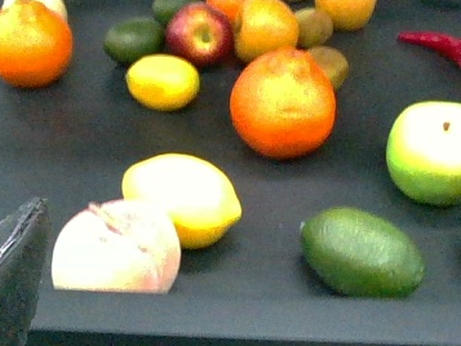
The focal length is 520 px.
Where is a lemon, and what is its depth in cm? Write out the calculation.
Location: (162, 81)
Endpoints: (125, 82), (200, 82)
Span in the image = 200 - 125 = 75 px
Real span: about 8.3 cm
Depth = focal length * real span / span in the image = 520 * 8.3 / 75 = 57.5 cm
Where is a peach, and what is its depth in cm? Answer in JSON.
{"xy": [118, 249], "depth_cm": 30.6}
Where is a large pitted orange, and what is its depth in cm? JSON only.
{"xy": [282, 103], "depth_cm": 45.7}
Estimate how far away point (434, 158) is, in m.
0.402
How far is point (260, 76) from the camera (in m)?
0.477
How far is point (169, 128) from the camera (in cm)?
53.7
